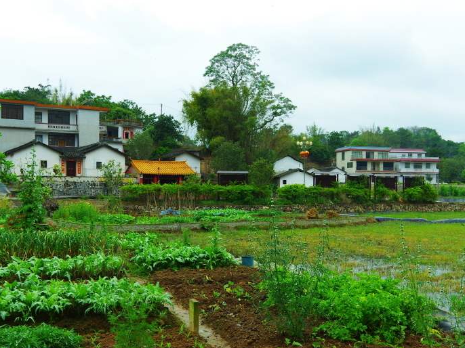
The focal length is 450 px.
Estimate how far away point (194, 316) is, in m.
5.121
